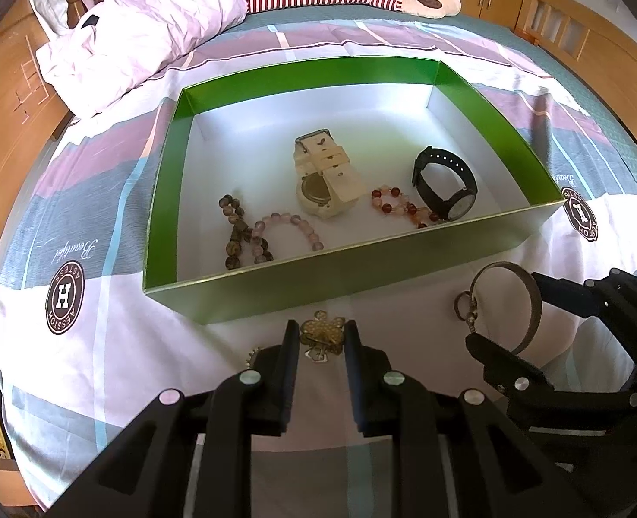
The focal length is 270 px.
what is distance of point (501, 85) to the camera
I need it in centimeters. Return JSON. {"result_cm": 34}
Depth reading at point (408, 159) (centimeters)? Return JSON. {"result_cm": 23}
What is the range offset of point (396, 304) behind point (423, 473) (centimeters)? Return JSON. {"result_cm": 14}
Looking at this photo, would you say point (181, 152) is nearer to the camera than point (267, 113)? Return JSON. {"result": true}
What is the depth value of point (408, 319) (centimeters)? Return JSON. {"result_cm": 17}
